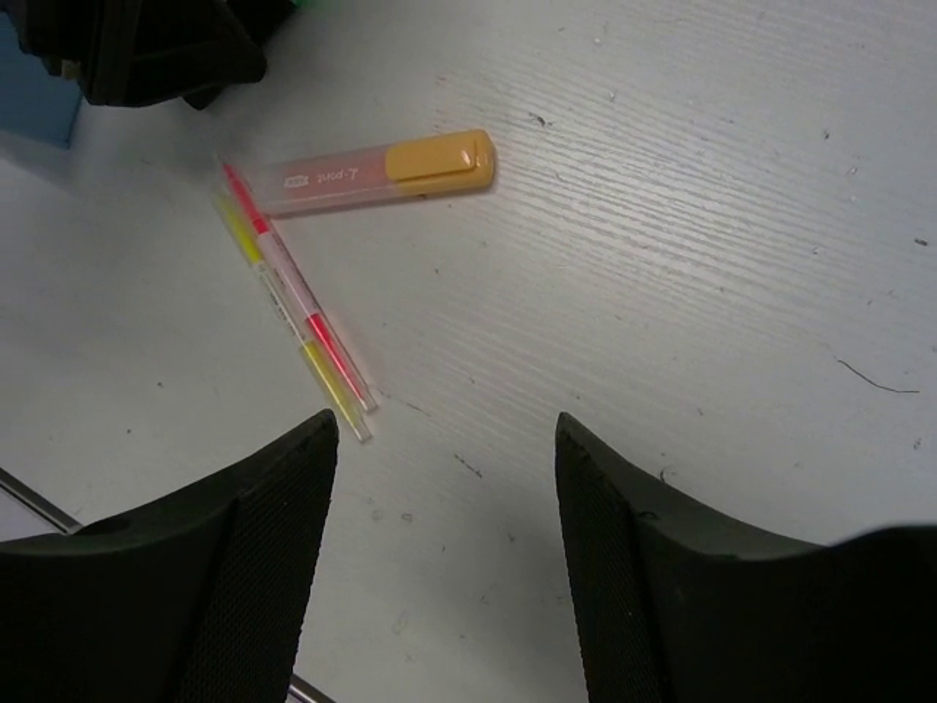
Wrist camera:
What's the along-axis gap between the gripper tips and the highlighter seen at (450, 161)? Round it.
Along the tool axis, the highlighter seen at (450, 161) sits beyond the tool tip by 14 centimeters.
